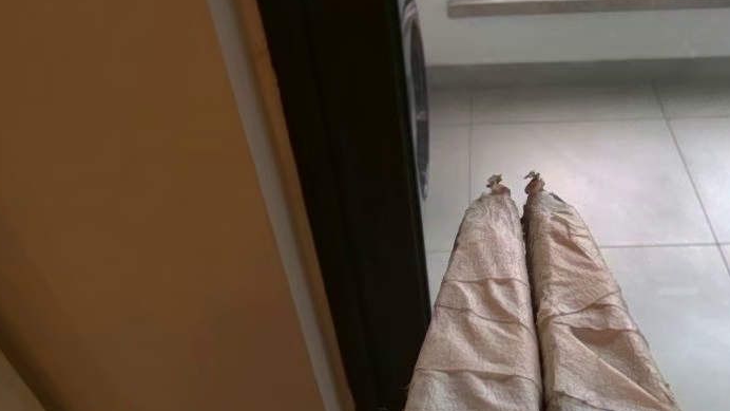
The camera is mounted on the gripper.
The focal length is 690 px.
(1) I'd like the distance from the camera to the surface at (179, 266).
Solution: 59.1 cm
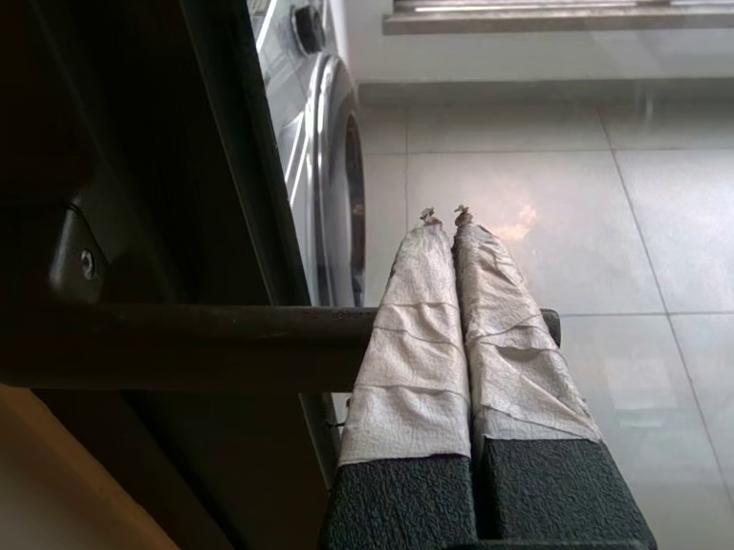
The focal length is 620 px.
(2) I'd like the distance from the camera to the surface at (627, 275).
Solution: 143.7 cm
